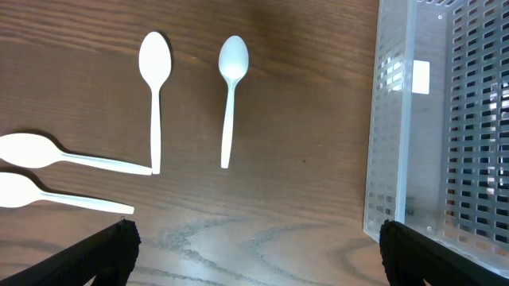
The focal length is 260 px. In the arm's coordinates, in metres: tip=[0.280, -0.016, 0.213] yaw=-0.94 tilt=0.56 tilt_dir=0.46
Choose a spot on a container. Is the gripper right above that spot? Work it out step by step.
Container: pixel (437, 178)
Where the gripper would land: (236, 187)
Offset right in the picture ≈ 0.268 m
Offset up in the picture ≈ 0.012 m
Picture right, in the arm's axes = (cos(yaw), sin(yaw)) = (cos(-0.94), sin(-0.94)) = (0.590, -0.808)
Picture up, in the arm's axes = (-sin(yaw), cos(yaw)) = (0.808, 0.590)
Move = offset right * picture right + offset up * picture up = 0.268 * (0.590, -0.808) + 0.012 * (0.808, 0.590) = (0.168, -0.209) m
New position = tip + move = (0.280, -0.016) + (0.168, -0.209) = (0.448, -0.225) m
Distance to move = sqrt(0.168^2 + (-0.209)^2) = 0.268 m
Lined up (within 0.02 m)? 0.268 >= 0.02, so no
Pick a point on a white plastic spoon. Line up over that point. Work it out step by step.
White plastic spoon: pixel (29, 150)
Where the gripper would land: (236, 187)
Offset right in the picture ≈ -0.239 m
Offset up in the picture ≈ 0.039 m
Picture right, in the arm's axes = (cos(yaw), sin(yaw)) = (cos(-0.94), sin(-0.94)) = (0.590, -0.808)
Picture up, in the arm's axes = (-sin(yaw), cos(yaw)) = (0.808, 0.590)
Move = offset right * picture right + offset up * picture up = -0.239 * (0.590, -0.808) + 0.039 * (0.808, 0.590) = (-0.109, 0.216) m
New position = tip + move = (0.280, -0.016) + (-0.109, 0.216) = (0.171, 0.200) m
Distance to move = sqrt((-0.109)^2 + 0.216^2) = 0.242 m
Lined up already (within 0.02 m)? 0.242 >= 0.02, so no
